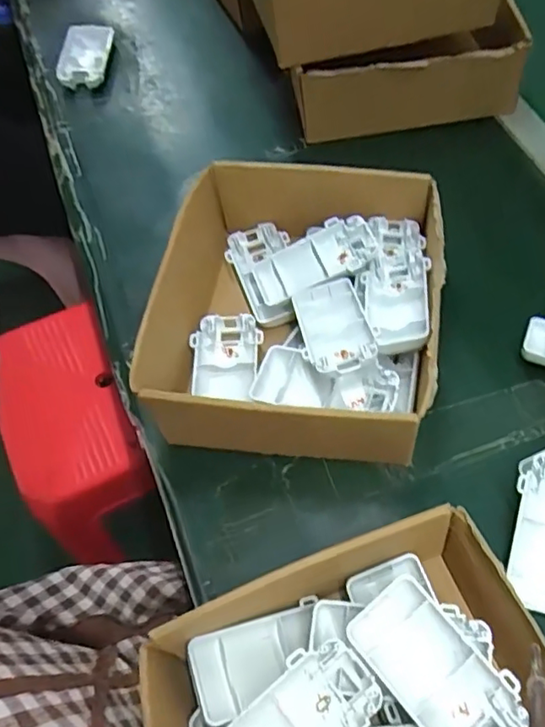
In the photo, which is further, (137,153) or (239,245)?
(137,153)

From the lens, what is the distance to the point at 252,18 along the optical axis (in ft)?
2.25

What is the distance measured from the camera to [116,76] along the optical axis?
2.126 ft

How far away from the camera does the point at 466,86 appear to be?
52.8cm

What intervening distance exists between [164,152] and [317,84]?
15.9 centimetres

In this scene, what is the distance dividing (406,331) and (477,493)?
121 millimetres

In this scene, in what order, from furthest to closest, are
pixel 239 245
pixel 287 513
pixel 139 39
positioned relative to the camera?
1. pixel 139 39
2. pixel 239 245
3. pixel 287 513

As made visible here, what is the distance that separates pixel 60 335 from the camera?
2.745 feet

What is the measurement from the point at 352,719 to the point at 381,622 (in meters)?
0.05

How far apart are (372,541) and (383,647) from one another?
53 millimetres

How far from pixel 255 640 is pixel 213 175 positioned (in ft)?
1.09

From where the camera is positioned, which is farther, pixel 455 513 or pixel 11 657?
pixel 455 513

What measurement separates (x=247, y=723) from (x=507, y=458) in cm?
23.3

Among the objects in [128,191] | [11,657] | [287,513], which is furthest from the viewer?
[128,191]

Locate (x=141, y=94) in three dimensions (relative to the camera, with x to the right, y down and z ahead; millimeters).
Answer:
(-126, -269, 648)

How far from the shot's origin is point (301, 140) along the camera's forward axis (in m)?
0.57

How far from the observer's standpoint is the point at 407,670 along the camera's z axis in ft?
0.90

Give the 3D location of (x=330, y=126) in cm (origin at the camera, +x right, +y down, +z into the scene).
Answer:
(5.8, -21.6, 55.7)

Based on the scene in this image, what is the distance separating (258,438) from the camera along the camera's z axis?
1.260 feet

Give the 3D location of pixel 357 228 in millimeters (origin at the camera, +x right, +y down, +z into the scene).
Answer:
(68, -102, 451)

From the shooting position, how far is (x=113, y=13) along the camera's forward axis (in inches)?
28.49

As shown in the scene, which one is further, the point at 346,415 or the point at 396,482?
the point at 396,482

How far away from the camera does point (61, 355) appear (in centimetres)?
82.6
